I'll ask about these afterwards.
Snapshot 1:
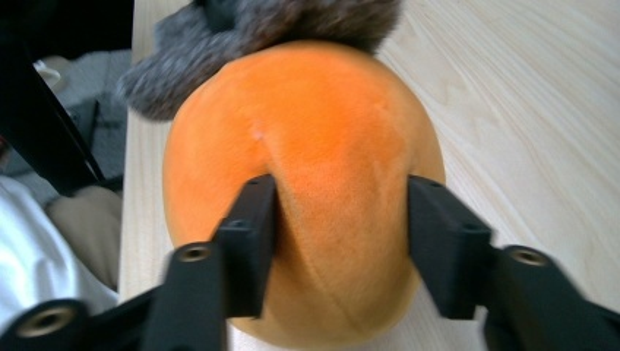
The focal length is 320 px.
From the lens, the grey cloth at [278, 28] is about 12.9 centimetres away.
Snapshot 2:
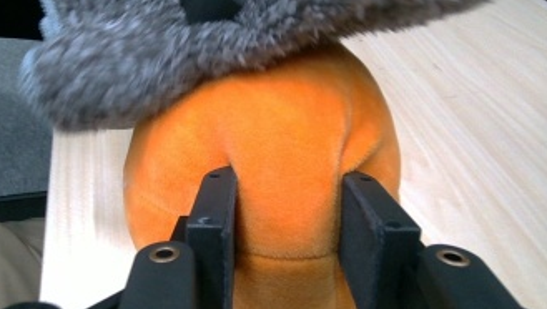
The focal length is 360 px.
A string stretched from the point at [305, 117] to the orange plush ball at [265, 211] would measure 2.6 centimetres.
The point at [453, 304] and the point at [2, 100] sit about 145.1 centimetres from each other.
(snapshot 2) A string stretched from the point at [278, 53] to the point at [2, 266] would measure 27.4 centimetres.
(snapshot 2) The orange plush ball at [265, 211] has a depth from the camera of 8.9 centimetres.
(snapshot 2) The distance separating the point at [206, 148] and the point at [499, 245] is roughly 21.8 centimetres.
